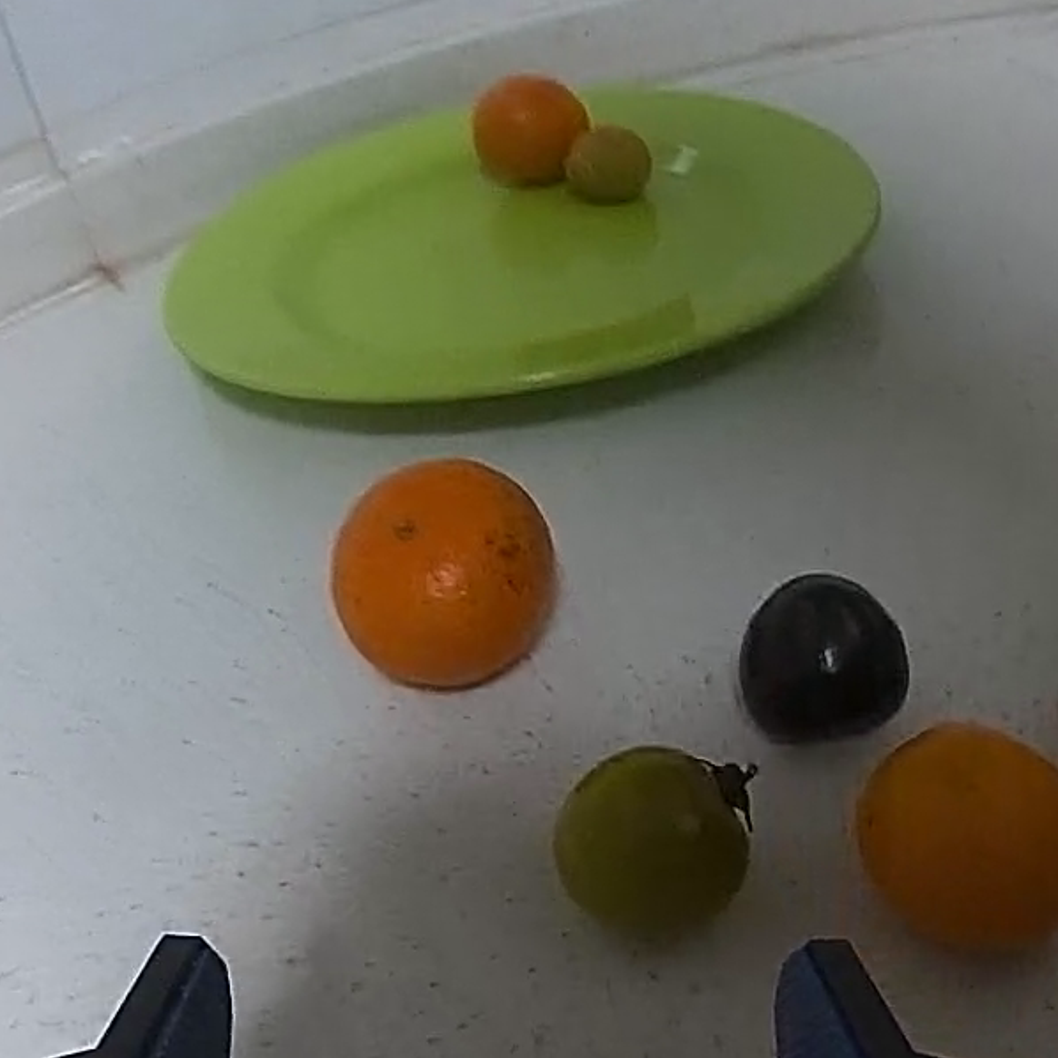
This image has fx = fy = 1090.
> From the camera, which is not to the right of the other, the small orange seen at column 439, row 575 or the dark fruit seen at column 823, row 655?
The small orange
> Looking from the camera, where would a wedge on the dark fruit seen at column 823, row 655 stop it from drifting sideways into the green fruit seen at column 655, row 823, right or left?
Left
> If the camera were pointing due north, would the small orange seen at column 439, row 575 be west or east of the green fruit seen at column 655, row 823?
West
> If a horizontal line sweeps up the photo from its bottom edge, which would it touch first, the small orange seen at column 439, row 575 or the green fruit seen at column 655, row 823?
The green fruit
